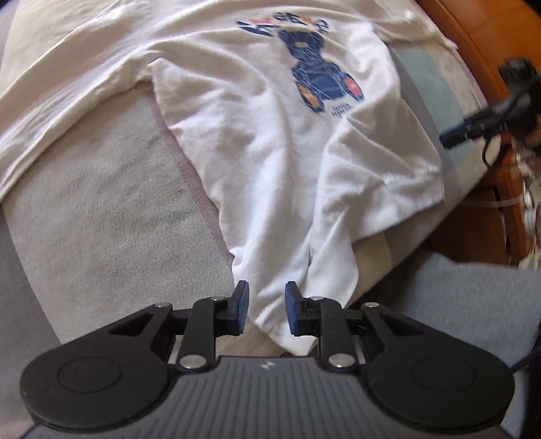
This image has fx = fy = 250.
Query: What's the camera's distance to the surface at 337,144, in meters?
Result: 0.212 m
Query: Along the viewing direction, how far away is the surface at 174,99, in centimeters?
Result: 19.3 cm
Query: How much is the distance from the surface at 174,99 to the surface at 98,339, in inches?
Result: 7.8 in
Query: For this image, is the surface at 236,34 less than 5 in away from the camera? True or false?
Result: false
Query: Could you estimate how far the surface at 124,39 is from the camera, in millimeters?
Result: 178 mm
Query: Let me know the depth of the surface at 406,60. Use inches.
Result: 13.2 in
